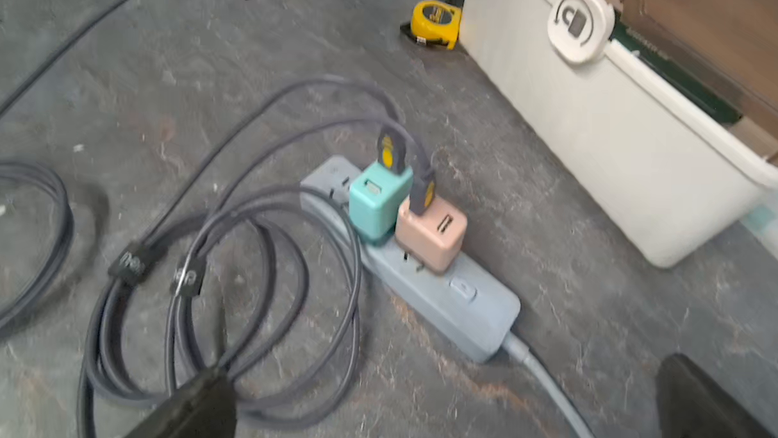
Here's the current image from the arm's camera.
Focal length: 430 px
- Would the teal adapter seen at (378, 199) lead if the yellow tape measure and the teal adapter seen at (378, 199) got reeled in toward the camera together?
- Yes.
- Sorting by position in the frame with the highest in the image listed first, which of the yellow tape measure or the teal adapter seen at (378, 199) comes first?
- The yellow tape measure.
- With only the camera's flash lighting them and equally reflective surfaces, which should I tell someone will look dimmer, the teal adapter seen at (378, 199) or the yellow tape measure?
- The yellow tape measure.
